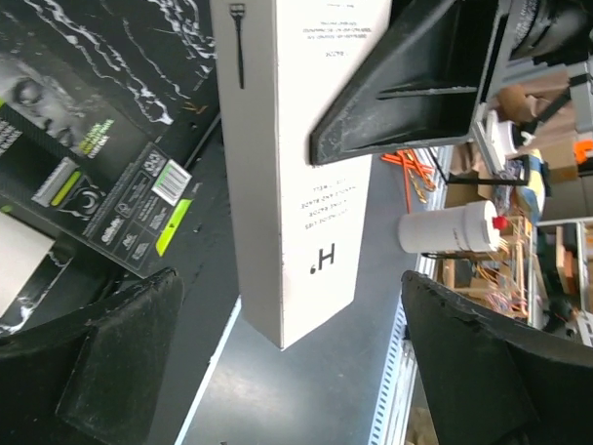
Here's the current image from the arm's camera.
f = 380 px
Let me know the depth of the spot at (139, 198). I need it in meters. 0.29 m or so.
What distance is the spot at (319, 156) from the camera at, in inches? Roughly 6 in.
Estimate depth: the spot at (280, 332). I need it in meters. 0.18 m or so.
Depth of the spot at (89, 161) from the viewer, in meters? That's 0.26 m.
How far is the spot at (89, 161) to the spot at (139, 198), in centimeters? The distance is about 4 cm.
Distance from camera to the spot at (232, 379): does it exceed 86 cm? no
